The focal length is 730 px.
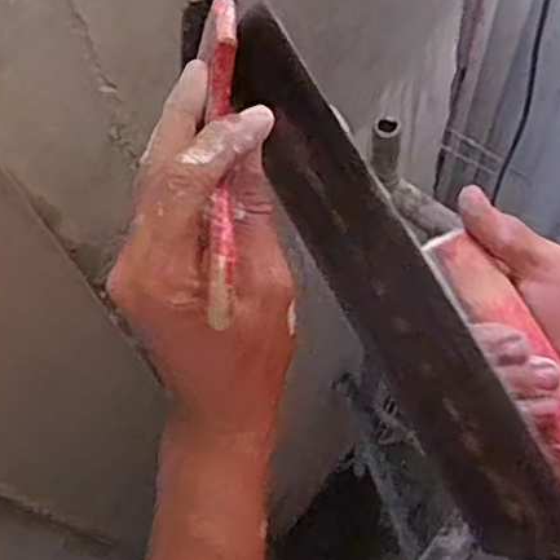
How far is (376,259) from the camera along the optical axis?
353mm

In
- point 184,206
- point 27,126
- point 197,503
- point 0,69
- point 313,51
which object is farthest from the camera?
point 313,51

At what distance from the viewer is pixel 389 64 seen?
1.10 metres

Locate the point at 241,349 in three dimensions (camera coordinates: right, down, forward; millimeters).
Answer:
(-16, 28, 301)

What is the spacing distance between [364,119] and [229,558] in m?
0.84

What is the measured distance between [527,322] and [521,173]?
153.1cm

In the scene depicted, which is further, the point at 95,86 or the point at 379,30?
the point at 379,30

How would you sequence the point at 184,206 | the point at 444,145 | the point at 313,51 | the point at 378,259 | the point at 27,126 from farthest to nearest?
the point at 444,145 > the point at 313,51 > the point at 27,126 > the point at 378,259 > the point at 184,206

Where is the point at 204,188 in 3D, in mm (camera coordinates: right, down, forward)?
(-29, -35, 280)

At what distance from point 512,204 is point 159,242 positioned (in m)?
1.71

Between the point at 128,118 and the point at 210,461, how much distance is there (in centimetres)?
35.9

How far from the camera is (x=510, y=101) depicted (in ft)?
5.14

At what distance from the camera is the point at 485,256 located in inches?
14.65

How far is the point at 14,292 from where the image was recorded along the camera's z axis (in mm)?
515

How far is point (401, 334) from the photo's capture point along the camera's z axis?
0.36m

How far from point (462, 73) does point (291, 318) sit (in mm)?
1239

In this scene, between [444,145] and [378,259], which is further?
[444,145]

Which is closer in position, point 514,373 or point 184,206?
point 184,206

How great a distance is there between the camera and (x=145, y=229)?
0.29 metres

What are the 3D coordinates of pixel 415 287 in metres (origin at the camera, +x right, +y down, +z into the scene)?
(0.063, 0.004, 0.339)

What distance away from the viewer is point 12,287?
1.667 feet

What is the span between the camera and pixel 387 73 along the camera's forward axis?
109.6cm

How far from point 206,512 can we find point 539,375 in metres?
0.17
